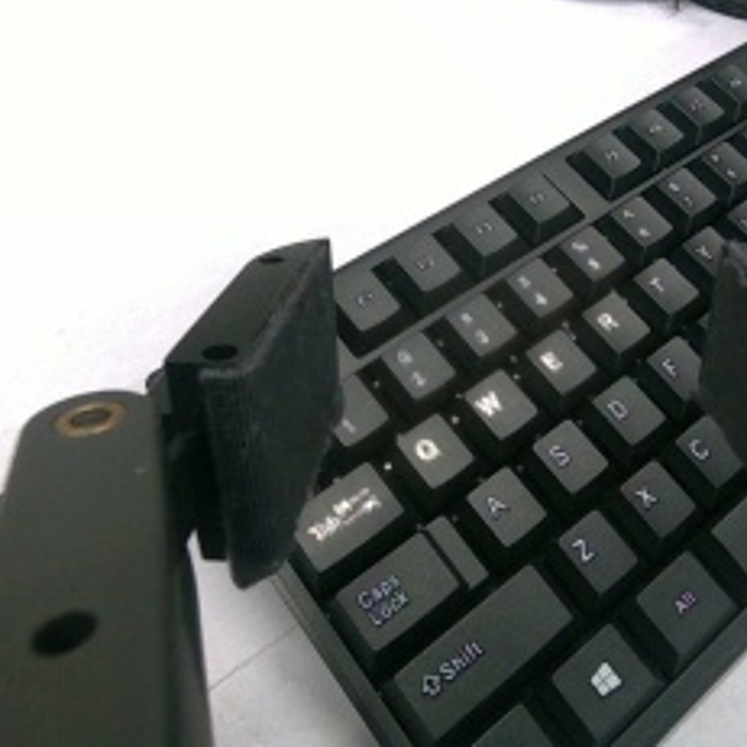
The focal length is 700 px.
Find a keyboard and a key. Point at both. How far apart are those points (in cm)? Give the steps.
Keyboard: pixel (544, 570), depth ≈ 14.8 cm
Key: pixel (493, 648), depth ≈ 13.8 cm
Offset across the image ≈ 1.7 cm
Depth offset = 14.8 - 13.8 = 1.0 cm
Straight-line distance = √(offset across the image² + depth offset²) = √(1.7² + 1.0²) = 2.0 cm
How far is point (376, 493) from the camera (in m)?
0.15
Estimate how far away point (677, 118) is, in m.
0.21
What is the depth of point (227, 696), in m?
0.14
